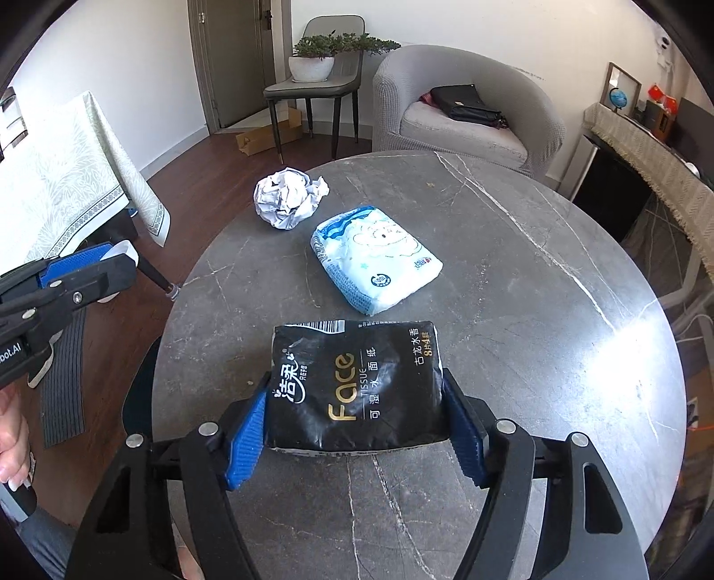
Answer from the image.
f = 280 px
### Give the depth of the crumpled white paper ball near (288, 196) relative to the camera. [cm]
Close to 17.6 centimetres.

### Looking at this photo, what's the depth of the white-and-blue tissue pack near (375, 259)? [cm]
I'd estimate 15.6 centimetres.

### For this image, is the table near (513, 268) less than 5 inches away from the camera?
no

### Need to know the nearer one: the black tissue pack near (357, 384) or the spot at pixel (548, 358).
Looks like the black tissue pack near (357, 384).

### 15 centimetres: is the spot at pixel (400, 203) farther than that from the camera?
yes

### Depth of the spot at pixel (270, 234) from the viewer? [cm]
Estimated at 19.9 centimetres.

